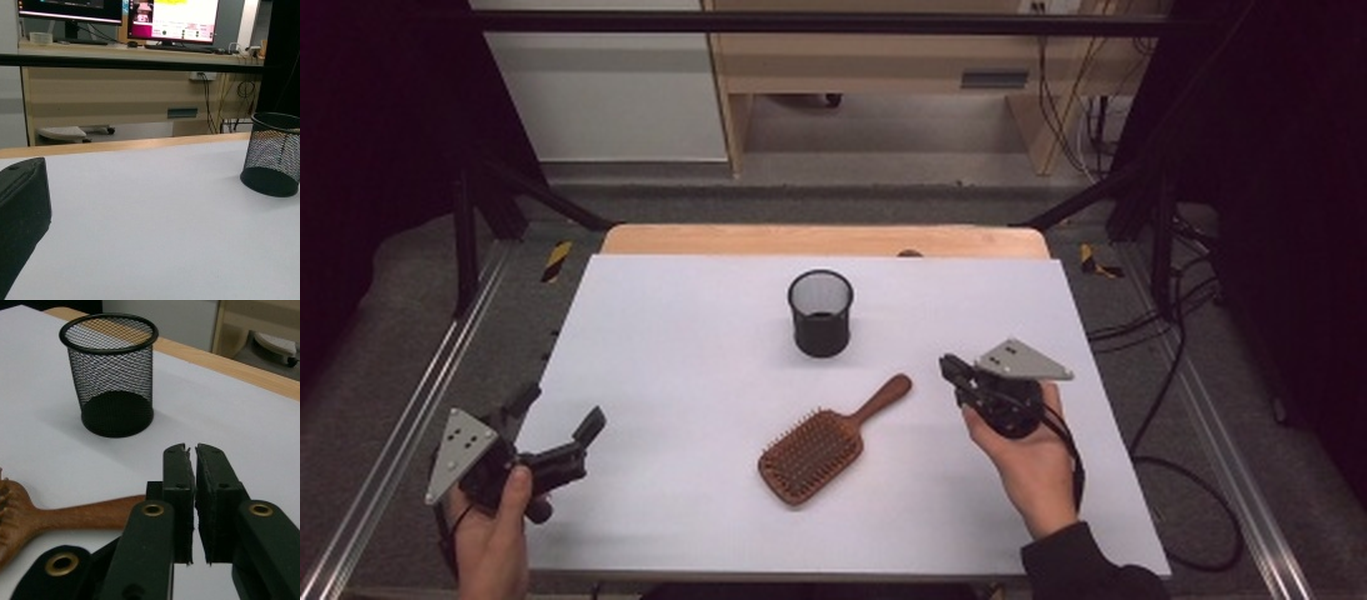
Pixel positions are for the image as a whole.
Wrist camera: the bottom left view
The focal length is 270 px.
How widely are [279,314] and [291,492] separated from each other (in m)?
1.268

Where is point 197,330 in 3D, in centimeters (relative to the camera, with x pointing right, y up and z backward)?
(26.2, 64.8, -145.5)

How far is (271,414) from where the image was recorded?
1.075 feet

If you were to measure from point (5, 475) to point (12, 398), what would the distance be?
129 millimetres

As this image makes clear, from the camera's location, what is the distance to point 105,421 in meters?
0.280

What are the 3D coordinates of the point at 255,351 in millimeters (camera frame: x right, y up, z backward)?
(741, 688, -1851)

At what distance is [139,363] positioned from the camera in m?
0.246

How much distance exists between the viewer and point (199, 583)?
0.612ft

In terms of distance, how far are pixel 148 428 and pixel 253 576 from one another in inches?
9.78

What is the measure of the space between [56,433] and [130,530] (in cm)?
25.6

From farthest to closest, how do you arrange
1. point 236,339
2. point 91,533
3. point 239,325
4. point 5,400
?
point 236,339 > point 239,325 > point 5,400 > point 91,533

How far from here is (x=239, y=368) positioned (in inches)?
17.76

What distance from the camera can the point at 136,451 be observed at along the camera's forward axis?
0.278 m

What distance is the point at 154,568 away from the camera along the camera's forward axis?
51 mm

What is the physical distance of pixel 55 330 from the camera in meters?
0.492

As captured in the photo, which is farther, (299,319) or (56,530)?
(299,319)

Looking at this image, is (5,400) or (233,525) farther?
(5,400)
